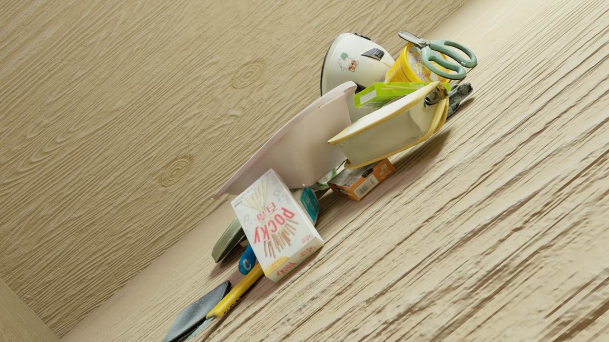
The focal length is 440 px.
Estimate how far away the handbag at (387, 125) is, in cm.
65.9
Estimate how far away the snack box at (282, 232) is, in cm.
61.8
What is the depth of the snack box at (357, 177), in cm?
70.4
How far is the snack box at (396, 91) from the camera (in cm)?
81.3
